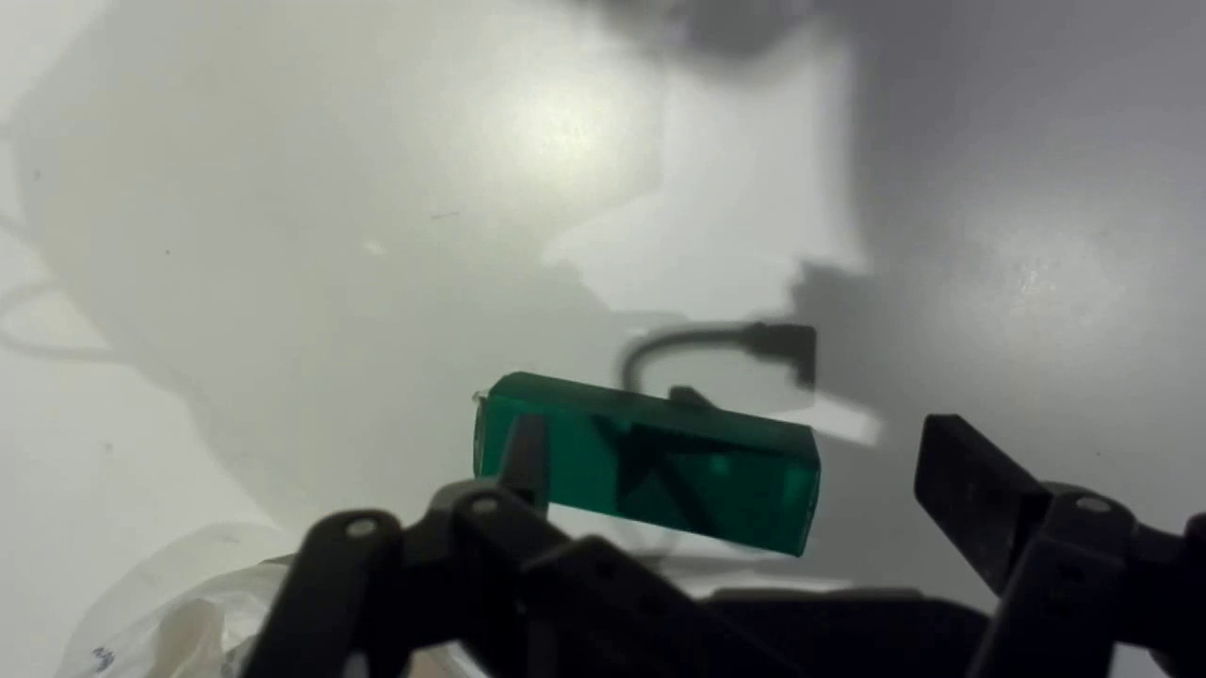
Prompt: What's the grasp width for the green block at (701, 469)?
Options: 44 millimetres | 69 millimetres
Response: 44 millimetres

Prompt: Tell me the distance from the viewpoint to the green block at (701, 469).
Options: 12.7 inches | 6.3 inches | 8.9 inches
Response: 8.9 inches

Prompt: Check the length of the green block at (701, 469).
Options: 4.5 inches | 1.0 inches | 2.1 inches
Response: 4.5 inches

